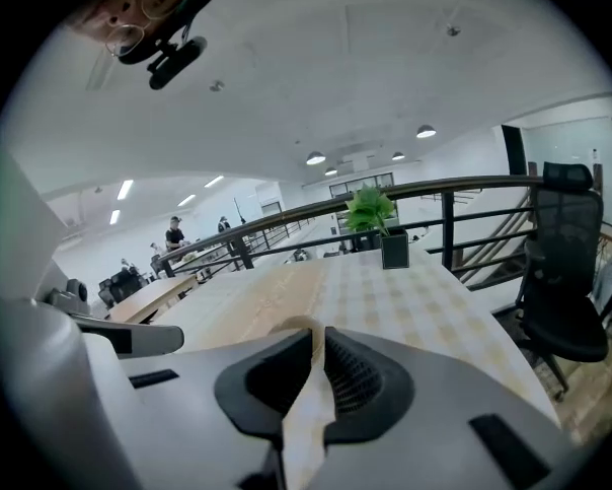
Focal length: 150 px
Estimate the distance from the camera to the spot at pixel x=307, y=210. (Unit: inches) Just the number.
34.7
Say the depth of the potted plant. (Unit: inches) Just the number. If it isn't there, say 'NOT_FOUND'.
16.7
Depth estimate for the spot at pixel x=310, y=112, please. (Unit: inches) Just the number.
119.6
